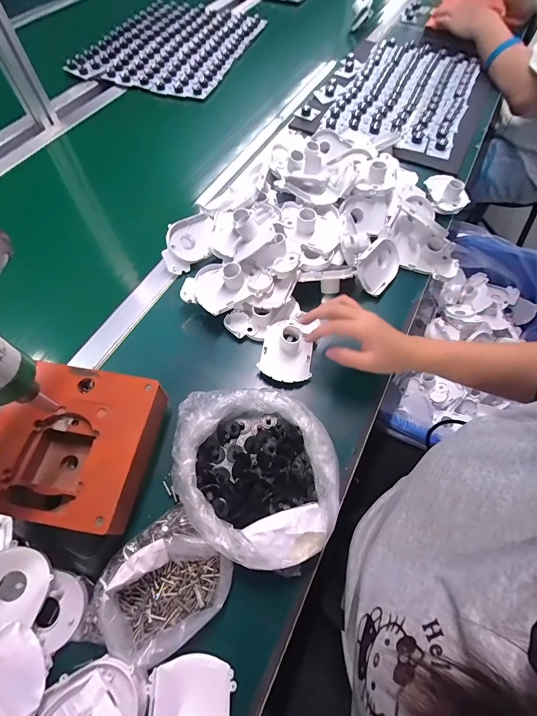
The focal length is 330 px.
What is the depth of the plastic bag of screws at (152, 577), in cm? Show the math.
Opposite edges: (72, 640), (194, 528)
Physical span ≈ 15.5 cm
Span in the image = sqrt((194 - 72)^2 + (640 - 528)^2) = 166 px
Depth = focal length * physical span / span in the image = 330 * 15.5 / 166 = 30.8 cm
